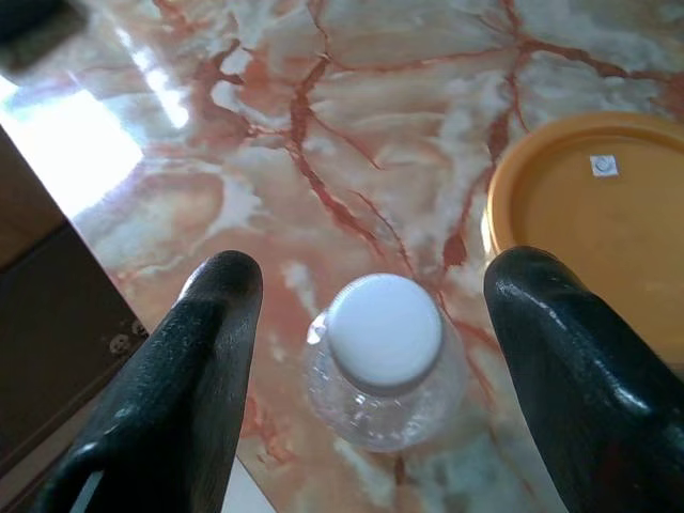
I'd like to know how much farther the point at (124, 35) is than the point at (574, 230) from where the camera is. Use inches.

The point at (124, 35) is 6.8 inches farther back.

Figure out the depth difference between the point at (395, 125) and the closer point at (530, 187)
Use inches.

Just about 3.7 inches.

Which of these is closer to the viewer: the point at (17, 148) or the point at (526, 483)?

The point at (526, 483).

